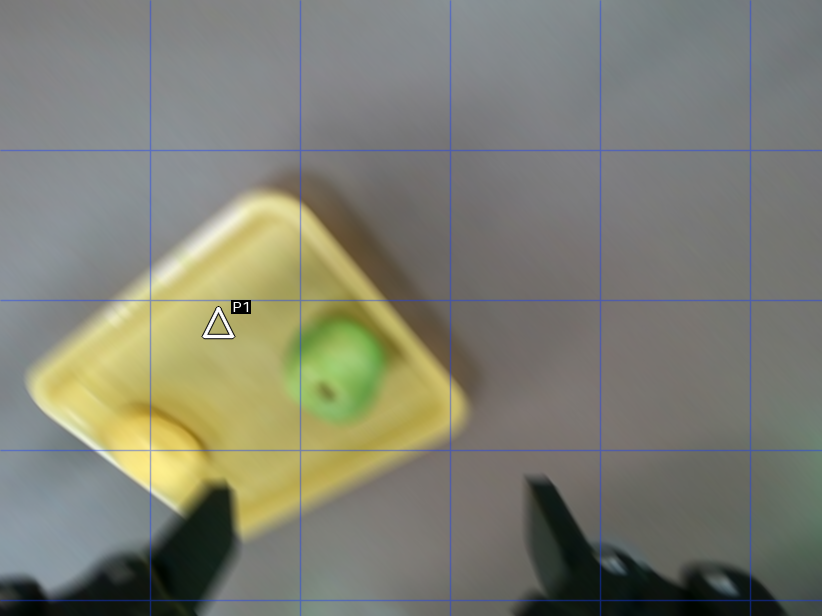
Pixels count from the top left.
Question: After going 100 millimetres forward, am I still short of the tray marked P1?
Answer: Yes.

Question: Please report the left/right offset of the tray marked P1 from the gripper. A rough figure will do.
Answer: Left 156 millimetres.

